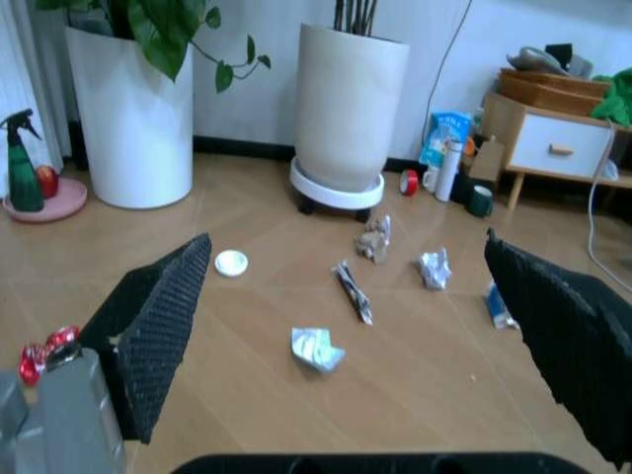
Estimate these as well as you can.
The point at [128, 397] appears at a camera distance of 6.7 centimeters.
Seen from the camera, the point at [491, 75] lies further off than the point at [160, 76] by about 65.7 centimeters.
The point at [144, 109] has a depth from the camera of 100.8 centimeters.
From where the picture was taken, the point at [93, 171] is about 109.7 centimeters away.
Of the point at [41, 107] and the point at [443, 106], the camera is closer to the point at [41, 107].
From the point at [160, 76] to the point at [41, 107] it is 44.0 centimeters.
